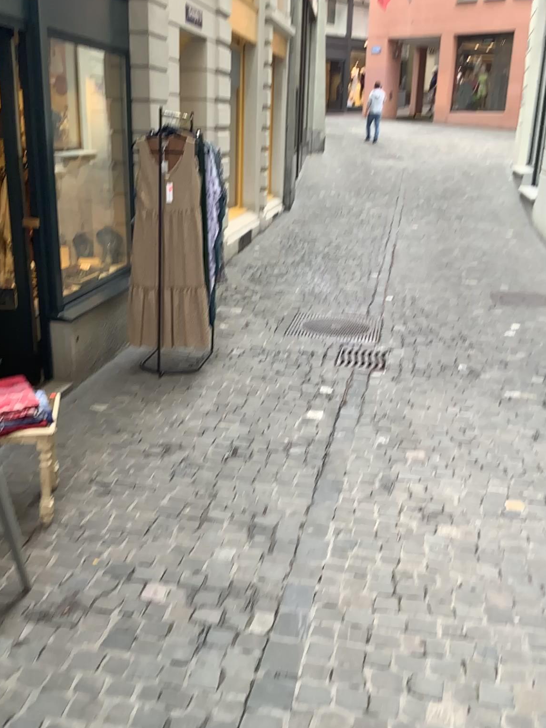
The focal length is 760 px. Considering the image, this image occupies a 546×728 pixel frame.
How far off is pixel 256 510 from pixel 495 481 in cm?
122

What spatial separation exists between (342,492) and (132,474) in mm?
1032

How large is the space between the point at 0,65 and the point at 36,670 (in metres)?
3.49

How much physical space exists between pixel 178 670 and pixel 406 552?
1112 millimetres

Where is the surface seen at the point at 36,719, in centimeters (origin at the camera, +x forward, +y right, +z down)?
(212, -67, 101)

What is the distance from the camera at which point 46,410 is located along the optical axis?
124 inches

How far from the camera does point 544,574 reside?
9.55ft

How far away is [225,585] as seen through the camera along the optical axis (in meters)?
2.80

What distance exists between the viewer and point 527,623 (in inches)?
102

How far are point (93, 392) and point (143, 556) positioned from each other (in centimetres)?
205

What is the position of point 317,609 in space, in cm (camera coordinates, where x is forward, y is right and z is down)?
(265, 16, 87)

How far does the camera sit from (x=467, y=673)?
92.1 inches

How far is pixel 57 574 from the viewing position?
283 cm

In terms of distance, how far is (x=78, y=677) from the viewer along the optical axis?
7.50 feet

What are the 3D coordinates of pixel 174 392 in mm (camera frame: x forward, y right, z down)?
(4762, -616, 181)

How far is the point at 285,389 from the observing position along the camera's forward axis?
15.7 feet

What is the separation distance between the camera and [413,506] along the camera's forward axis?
348 centimetres

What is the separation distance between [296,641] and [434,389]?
264cm
